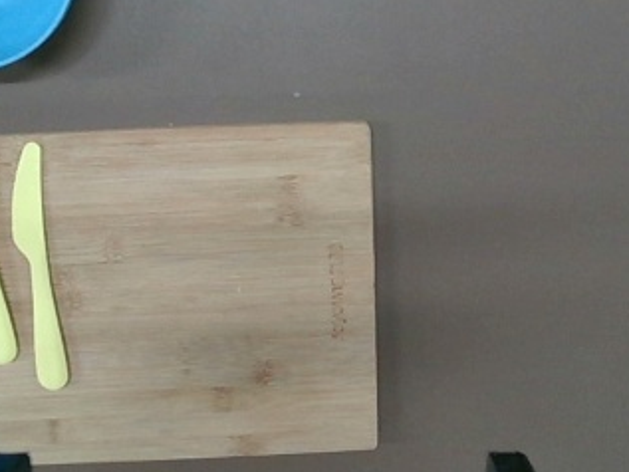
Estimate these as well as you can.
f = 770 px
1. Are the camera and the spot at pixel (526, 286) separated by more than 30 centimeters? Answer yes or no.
Yes.
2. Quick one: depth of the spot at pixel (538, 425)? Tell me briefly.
From where the picture was taken, the spot at pixel (538, 425) is about 58.5 centimeters away.
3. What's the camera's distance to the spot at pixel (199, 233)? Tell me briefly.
In camera coordinates, the spot at pixel (199, 233) has a depth of 53.0 centimeters.
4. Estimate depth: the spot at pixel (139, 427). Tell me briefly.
The range from the camera to the spot at pixel (139, 427) is 55.9 centimeters.
